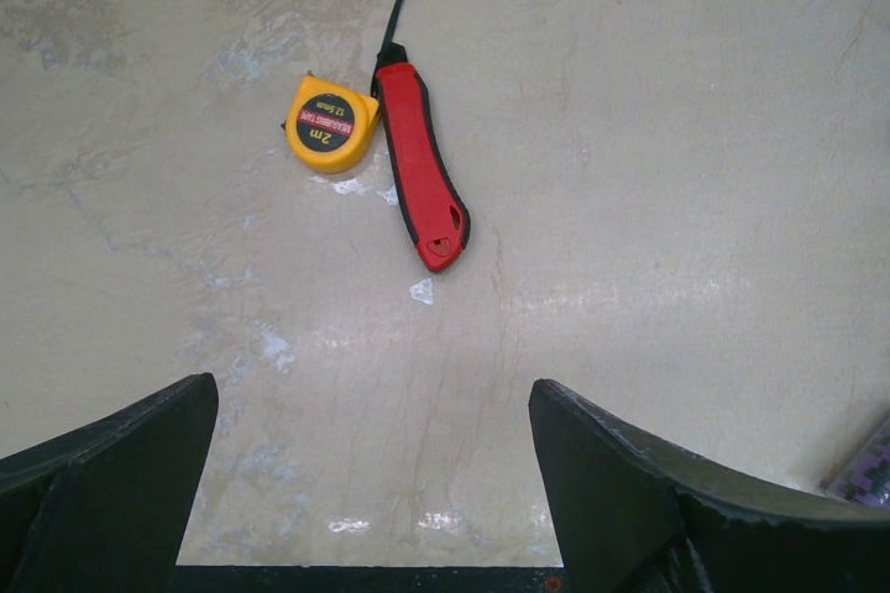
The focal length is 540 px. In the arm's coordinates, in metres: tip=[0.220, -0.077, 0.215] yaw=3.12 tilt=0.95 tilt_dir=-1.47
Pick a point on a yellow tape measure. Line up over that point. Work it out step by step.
Yellow tape measure: at (331, 121)
Where the gripper would land: (438, 367)
Error right in the picture ≈ -0.068 m
Error up in the picture ≈ 0.162 m
Picture right, in the arm's axes = (cos(yaw), sin(yaw)) = (cos(3.12), sin(3.12)) = (-1.000, 0.022)
Picture up, in the arm's axes = (-sin(yaw), cos(yaw)) = (-0.022, -1.000)
Move = error right × picture right + error up × picture up = -0.068 × (-1.000, 0.022) + 0.162 × (-0.022, -1.000) = (0.064, -0.163) m
Goal = tip + move = (0.220, -0.077) + (0.064, -0.163) = (0.284, -0.240) m
Length of the move = √(0.064² + (-0.163)²) = 0.175 m
Lined up before the move (within 0.02 m)? 0.175 ≥ 0.02, so no
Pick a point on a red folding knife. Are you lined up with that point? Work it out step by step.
Red folding knife: at (420, 174)
Where the gripper would land: (438, 367)
Error right in the picture ≈ -0.009 m
Error up in the picture ≈ 0.123 m
Picture right, in the arm's axes = (cos(yaw), sin(yaw)) = (cos(3.12), sin(3.12)) = (-1.000, 0.022)
Picture up, in the arm's axes = (-sin(yaw), cos(yaw)) = (-0.022, -1.000)
Move = error right × picture right + error up × picture up = -0.009 × (-1.000, 0.022) + 0.123 × (-0.022, -1.000) = (0.006, -0.123) m
Goal = tip + move = (0.220, -0.077) + (0.006, -0.123) = (0.226, -0.200) m
Length of the move = √(0.006² + (-0.123)²) = 0.123 m
Lined up (within 0.02 m)? 0.123 ≥ 0.02, so no
